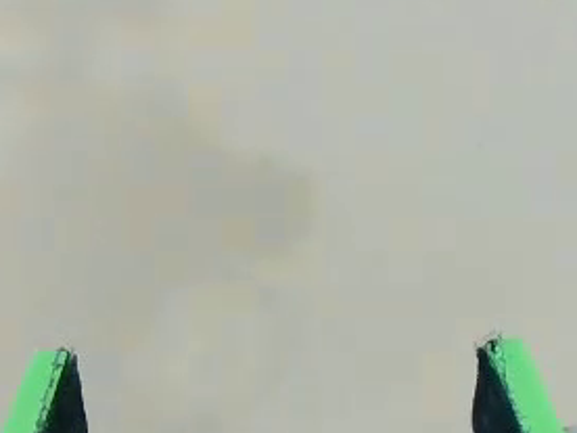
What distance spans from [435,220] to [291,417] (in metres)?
0.123

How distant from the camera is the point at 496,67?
345mm

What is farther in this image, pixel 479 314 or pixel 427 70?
pixel 479 314

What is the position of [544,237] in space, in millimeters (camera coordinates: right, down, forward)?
(127, 12, 363)

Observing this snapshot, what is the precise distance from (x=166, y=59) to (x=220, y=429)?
0.617 feet

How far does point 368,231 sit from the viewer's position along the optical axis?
0.360 meters

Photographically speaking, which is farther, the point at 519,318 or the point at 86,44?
the point at 519,318

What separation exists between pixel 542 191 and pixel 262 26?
6.18 inches

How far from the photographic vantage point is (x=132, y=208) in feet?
1.168

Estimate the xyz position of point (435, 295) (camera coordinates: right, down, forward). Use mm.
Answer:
(72, 39, 368)

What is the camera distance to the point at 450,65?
34.5cm

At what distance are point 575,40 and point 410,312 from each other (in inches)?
6.12

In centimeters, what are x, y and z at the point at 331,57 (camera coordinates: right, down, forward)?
(2.0, -7.3, 34.3)

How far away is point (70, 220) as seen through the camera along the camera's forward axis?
0.357m

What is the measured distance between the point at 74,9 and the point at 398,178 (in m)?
0.172

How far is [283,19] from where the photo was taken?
0.339 meters

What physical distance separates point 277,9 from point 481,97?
105mm

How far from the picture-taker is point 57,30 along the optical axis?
13.30 inches

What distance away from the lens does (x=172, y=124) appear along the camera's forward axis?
1.142 ft

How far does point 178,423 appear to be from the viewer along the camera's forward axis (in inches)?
14.95
